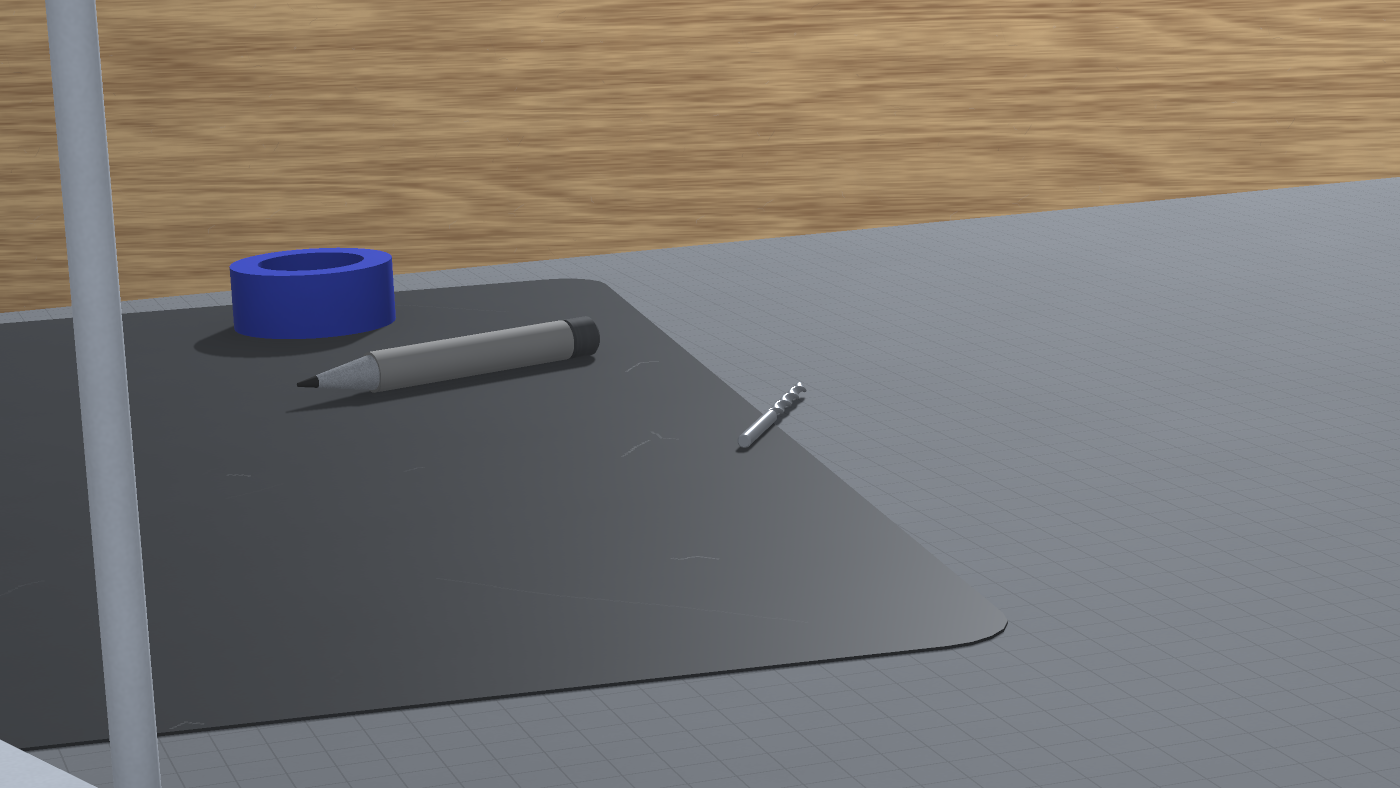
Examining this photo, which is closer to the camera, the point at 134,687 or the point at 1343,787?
the point at 134,687

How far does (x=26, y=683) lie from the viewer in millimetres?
566

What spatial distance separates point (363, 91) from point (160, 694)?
3.571 meters

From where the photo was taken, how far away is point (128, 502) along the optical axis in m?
0.421

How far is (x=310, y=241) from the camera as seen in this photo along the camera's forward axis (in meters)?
4.134

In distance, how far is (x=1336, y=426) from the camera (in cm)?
72.8

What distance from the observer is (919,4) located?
394.9 centimetres

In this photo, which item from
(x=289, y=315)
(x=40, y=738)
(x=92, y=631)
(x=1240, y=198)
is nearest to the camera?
(x=40, y=738)

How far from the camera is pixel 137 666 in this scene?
0.426 meters

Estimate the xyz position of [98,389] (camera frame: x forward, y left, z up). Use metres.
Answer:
(0.417, 0.083, 0.001)

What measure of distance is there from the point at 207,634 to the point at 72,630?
0.094 feet

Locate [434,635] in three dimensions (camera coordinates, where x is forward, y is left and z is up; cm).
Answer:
(58.5, 5.2, -4.7)

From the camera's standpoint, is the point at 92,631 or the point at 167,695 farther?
the point at 92,631

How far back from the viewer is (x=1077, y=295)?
909 millimetres

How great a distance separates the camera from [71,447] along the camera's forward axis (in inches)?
29.93

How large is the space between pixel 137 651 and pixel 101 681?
0.474ft

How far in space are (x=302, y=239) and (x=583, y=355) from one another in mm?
3338
